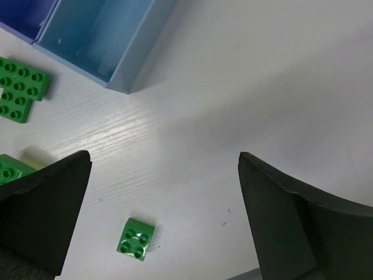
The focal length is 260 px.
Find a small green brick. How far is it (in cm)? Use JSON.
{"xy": [135, 238], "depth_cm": 27.5}
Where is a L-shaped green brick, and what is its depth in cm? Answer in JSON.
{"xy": [16, 87], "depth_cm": 27.7}
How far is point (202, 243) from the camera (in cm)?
28.8
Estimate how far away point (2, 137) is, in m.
0.299
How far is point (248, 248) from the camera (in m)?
0.285
